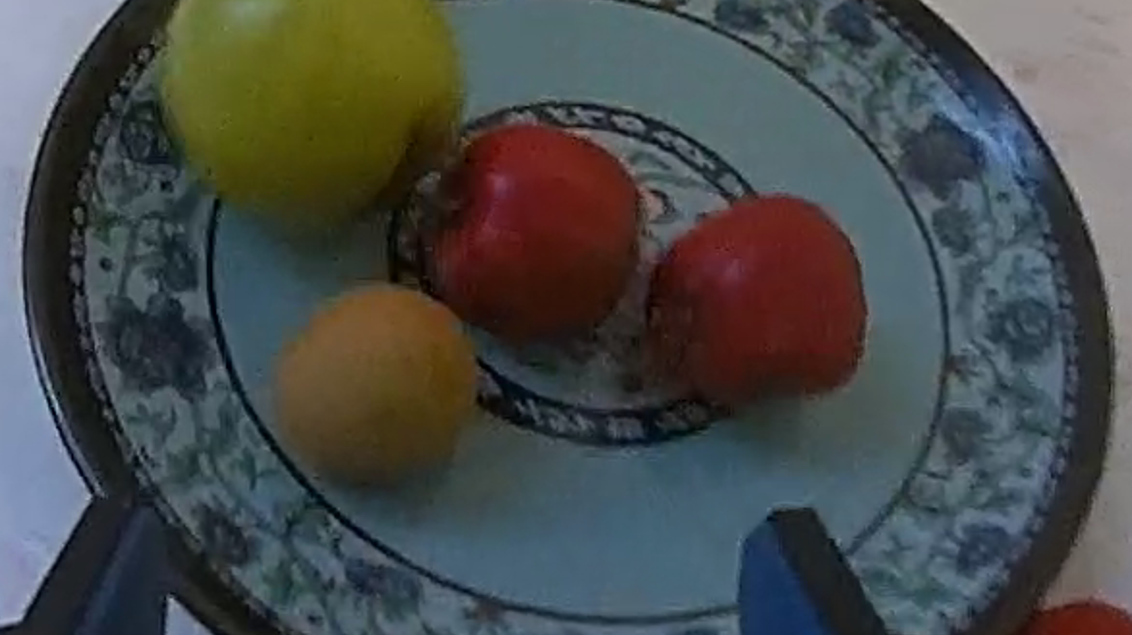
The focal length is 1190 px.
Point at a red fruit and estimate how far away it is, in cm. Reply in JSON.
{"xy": [758, 307], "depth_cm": 16.0}
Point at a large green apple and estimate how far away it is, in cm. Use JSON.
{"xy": [306, 56], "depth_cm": 16.2}
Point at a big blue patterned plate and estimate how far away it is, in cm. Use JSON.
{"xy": [532, 612], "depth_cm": 15.4}
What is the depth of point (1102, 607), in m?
0.141
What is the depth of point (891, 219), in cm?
20.4
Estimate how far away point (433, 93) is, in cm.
17.2
